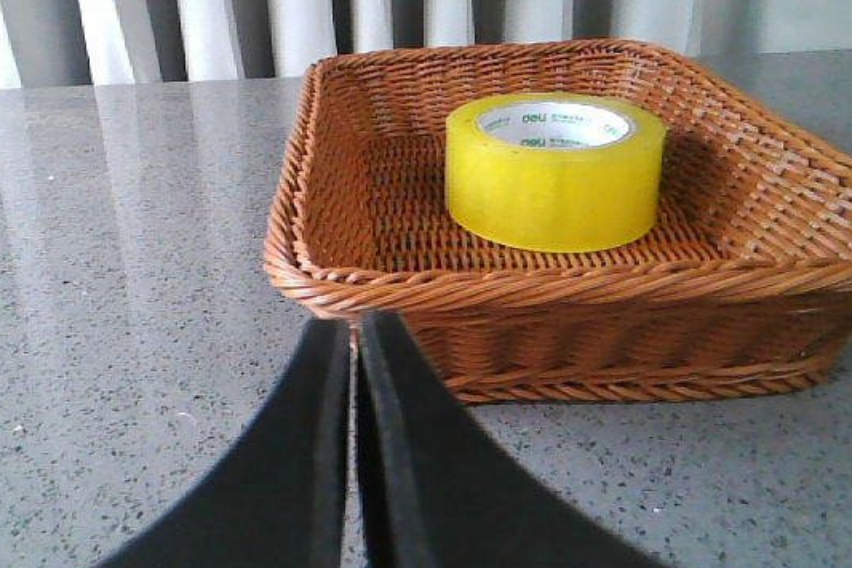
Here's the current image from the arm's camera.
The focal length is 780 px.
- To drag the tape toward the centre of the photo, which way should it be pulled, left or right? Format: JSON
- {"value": "left"}
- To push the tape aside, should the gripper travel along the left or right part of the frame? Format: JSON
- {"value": "right"}
